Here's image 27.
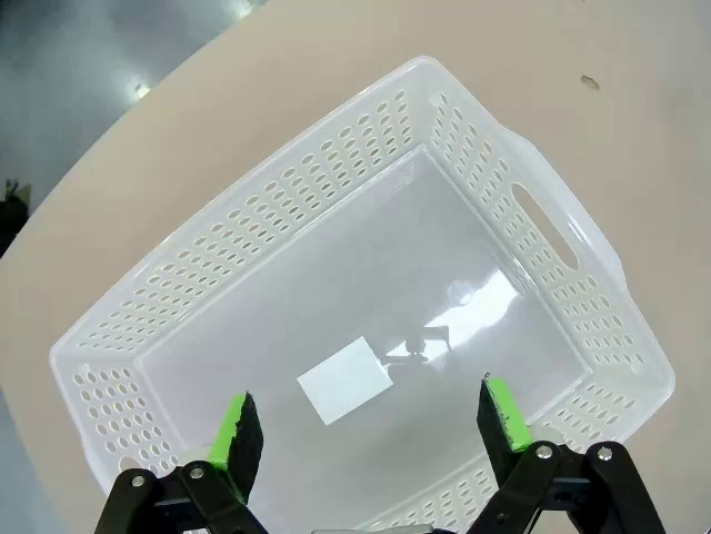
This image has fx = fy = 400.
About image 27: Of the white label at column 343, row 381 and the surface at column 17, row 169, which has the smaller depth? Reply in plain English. Pretty sure it's the white label at column 343, row 381.
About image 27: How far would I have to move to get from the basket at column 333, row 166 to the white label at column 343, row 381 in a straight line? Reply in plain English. roughly 12.9 centimetres
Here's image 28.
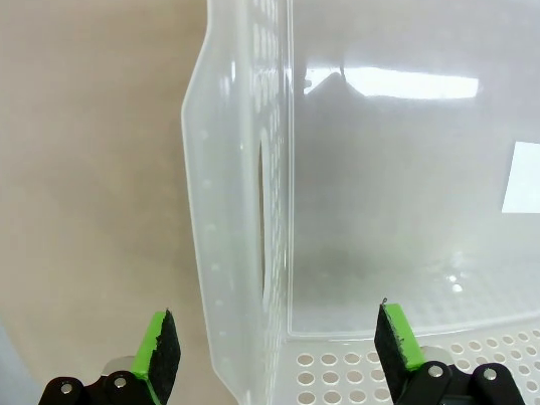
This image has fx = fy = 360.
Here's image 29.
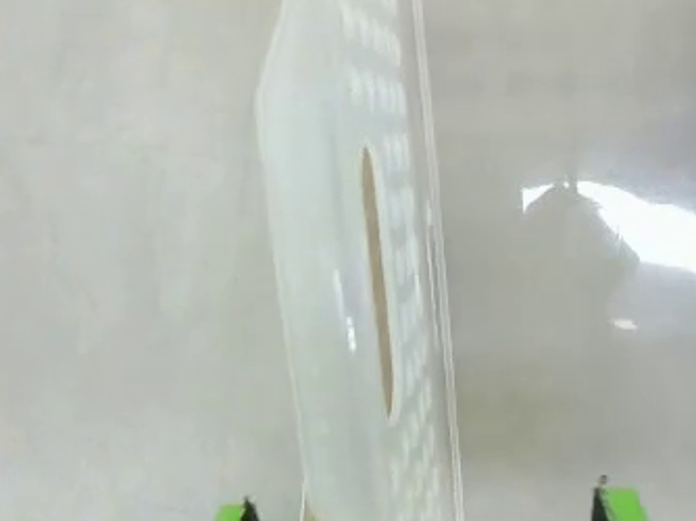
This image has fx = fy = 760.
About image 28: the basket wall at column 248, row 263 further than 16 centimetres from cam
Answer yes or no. No.
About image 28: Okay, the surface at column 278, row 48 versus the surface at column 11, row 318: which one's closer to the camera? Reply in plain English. The surface at column 278, row 48 is the nearer one.
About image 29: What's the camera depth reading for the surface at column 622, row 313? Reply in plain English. 21.5 centimetres, roughly.
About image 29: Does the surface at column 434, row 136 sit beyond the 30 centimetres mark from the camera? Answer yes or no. No.
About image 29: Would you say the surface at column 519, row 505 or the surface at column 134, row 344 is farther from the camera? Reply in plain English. The surface at column 134, row 344 is deeper.
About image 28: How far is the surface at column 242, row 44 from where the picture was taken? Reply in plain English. Maybe 6.9 centimetres.
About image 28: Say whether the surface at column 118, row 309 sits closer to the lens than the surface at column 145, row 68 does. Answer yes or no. No.
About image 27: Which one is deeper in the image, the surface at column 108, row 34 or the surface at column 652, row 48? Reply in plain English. I'd go with the surface at column 108, row 34.
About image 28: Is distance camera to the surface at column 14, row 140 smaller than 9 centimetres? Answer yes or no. No.
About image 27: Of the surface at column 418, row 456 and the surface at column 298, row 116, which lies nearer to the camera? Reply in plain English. Pretty sure it's the surface at column 418, row 456.
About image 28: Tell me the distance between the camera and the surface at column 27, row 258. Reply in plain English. Maybe 17.6 centimetres.
